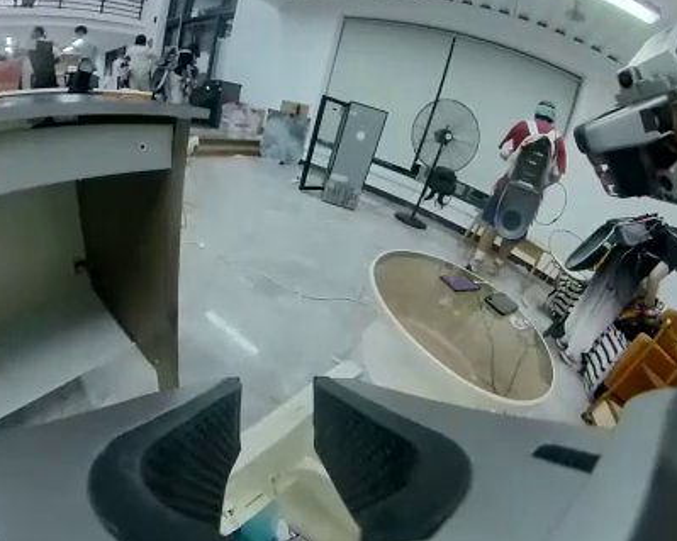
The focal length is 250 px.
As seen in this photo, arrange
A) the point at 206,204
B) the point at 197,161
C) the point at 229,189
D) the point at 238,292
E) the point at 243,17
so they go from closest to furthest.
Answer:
the point at 238,292
the point at 206,204
the point at 229,189
the point at 197,161
the point at 243,17

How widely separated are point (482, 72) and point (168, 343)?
433.4cm

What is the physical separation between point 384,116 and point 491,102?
76.01 inches

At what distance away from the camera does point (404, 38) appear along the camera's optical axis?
295.7cm

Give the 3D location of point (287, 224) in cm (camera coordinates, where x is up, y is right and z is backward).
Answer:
(35.2, -38.3, -191.7)

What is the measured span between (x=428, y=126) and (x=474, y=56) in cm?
147.3

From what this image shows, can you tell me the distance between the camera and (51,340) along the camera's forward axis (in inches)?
14.82

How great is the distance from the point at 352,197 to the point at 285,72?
3016mm

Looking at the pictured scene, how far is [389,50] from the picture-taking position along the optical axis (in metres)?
3.111

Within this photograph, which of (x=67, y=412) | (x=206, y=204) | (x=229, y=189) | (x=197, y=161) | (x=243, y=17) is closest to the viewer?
(x=67, y=412)

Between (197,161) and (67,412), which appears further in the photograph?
(197,161)

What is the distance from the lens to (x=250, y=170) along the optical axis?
9.781 feet

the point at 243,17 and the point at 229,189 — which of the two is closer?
the point at 229,189

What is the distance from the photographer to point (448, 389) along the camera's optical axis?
1.579 ft

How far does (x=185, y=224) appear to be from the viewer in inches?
55.53

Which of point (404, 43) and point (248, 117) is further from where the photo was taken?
point (248, 117)

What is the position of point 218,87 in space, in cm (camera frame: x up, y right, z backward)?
(315.1, -191.6, -342.2)

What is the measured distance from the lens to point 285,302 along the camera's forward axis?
3.832 ft

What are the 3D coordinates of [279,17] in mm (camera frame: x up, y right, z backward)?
(4430, -792, -3247)

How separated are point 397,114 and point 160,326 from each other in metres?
4.109

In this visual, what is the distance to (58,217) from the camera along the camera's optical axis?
39.2 centimetres

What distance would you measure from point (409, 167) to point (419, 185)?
326 millimetres

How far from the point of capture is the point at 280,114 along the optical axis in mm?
3461
